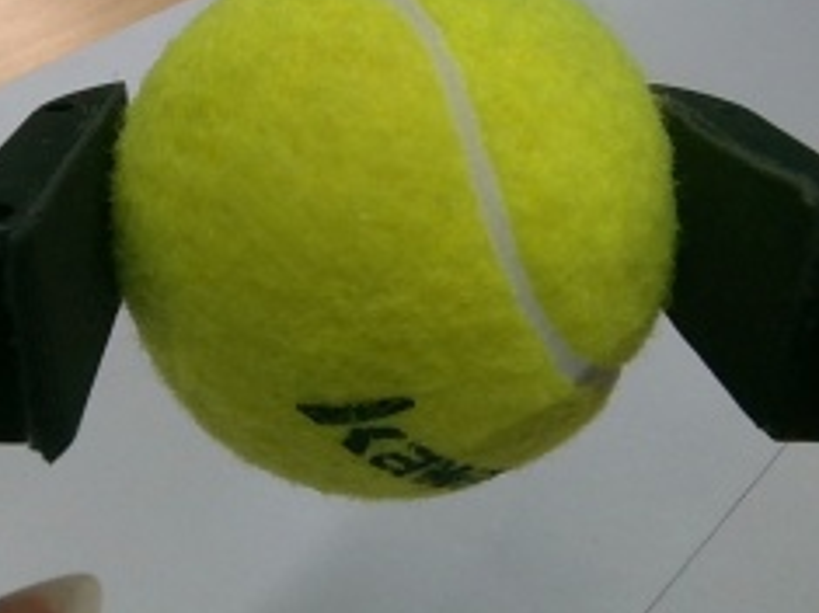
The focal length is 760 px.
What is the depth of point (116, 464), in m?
0.230
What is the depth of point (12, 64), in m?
0.364
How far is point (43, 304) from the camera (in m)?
0.073
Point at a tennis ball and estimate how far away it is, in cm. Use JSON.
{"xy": [392, 165], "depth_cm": 5.9}
